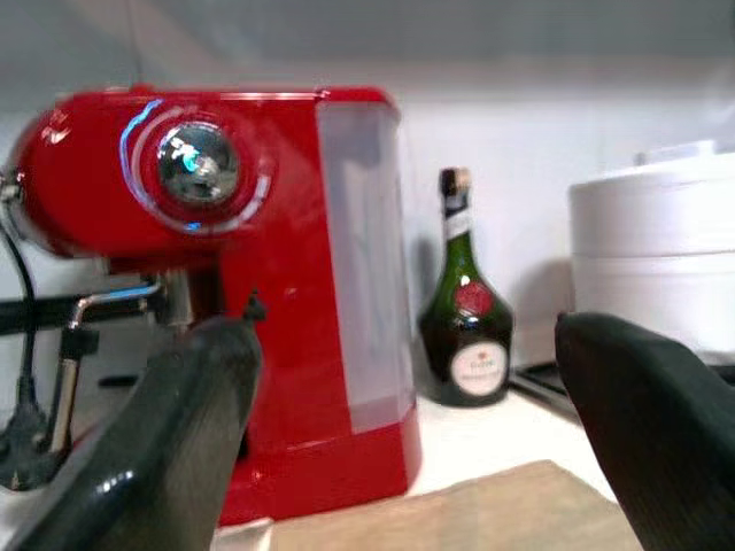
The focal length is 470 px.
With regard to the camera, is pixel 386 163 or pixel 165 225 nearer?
pixel 165 225

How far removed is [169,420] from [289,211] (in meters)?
0.238

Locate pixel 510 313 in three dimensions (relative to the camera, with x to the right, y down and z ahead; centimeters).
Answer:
(14.3, 3.9, 48.1)

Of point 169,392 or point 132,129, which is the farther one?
point 132,129

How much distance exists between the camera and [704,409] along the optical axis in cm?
6.0

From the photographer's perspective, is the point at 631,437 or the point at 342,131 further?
the point at 342,131

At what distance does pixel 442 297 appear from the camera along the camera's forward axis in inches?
18.69

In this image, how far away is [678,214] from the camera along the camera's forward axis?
0.378 meters

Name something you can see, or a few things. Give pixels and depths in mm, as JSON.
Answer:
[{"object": "dark green bottle", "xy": [464, 317], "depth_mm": 459}, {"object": "red coffee machine", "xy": [229, 263], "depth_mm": 290}]

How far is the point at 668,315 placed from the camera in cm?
38.7

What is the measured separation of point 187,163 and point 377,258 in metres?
0.135

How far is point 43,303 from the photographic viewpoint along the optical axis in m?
0.313

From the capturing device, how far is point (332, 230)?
0.984 ft

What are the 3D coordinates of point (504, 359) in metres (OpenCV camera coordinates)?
(0.133, 0.084, 0.465)

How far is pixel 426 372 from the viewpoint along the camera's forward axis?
0.528 meters

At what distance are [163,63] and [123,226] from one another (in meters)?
0.305

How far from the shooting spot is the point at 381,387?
32.8cm

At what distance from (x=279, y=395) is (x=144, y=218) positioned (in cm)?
13.5
